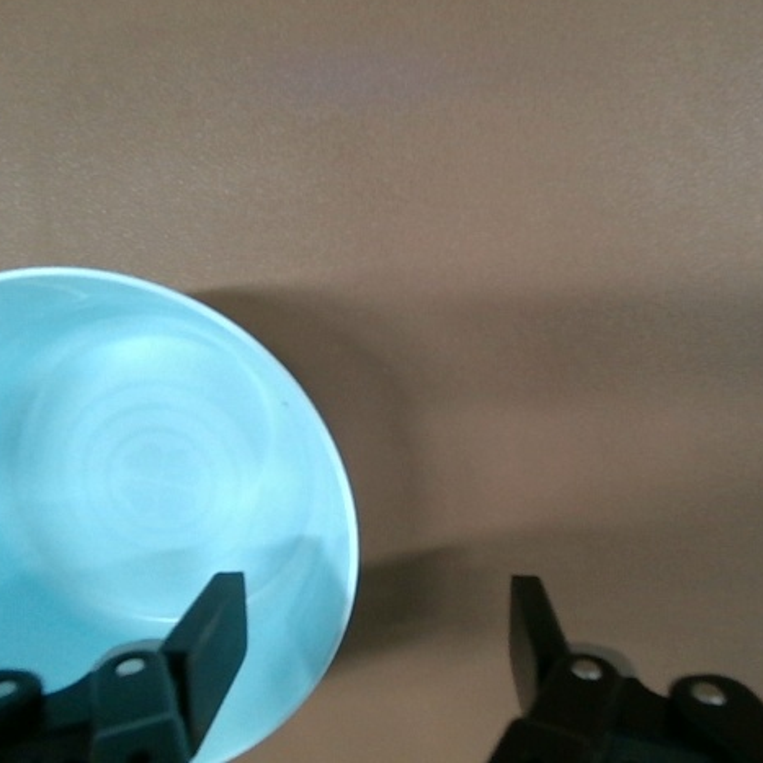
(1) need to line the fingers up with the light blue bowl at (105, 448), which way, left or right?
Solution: Left
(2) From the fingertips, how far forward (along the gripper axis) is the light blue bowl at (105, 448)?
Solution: Approximately 0.013 m
